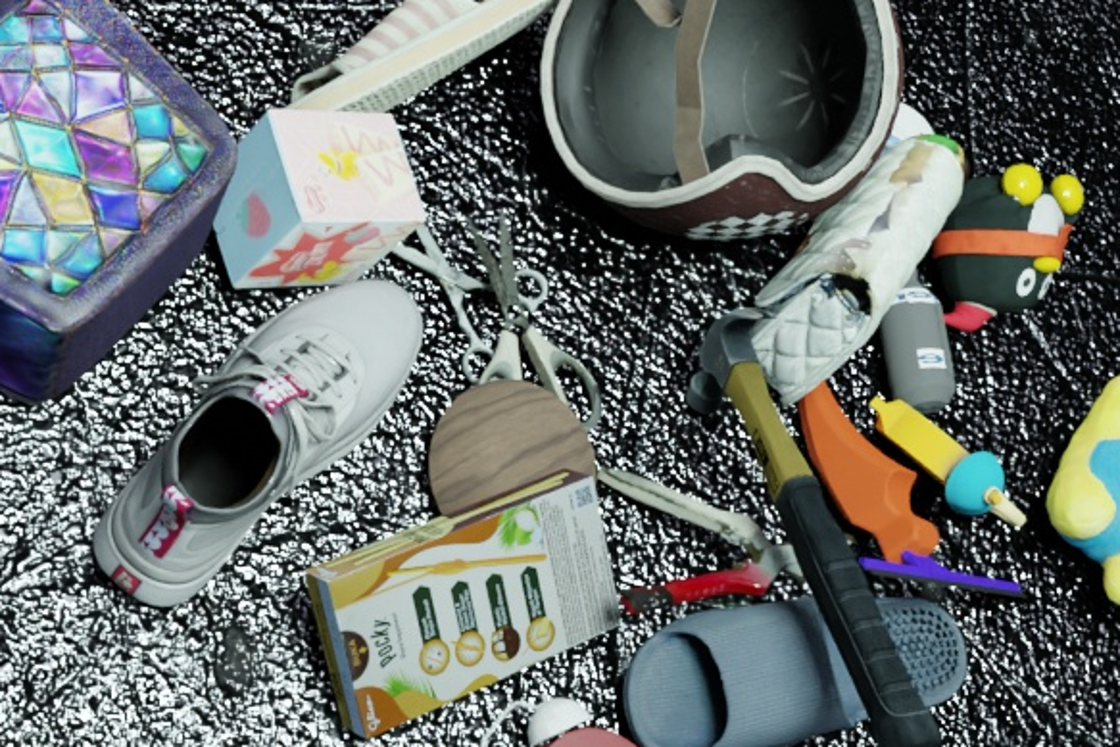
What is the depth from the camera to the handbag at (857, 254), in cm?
120.8
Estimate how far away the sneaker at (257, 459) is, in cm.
103.7
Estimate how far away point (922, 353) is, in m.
1.26
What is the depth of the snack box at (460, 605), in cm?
106.6
